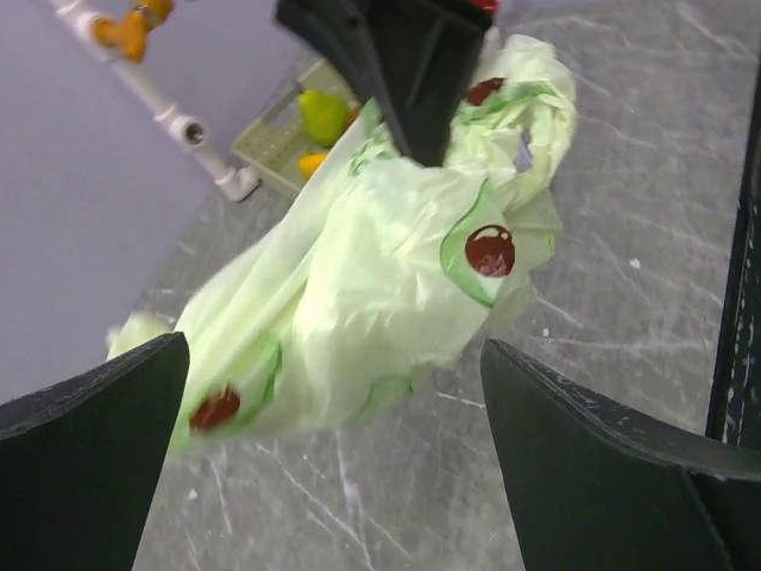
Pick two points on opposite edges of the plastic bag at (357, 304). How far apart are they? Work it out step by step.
Real size: about 21.5 cm
Endpoints: (236, 437), (569, 72)
Apparent size = sqrt((569 - 236)^2 + (437 - 72)^2) = 494 px
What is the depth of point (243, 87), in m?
0.876
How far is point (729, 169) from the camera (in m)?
0.493
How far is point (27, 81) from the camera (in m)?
0.609
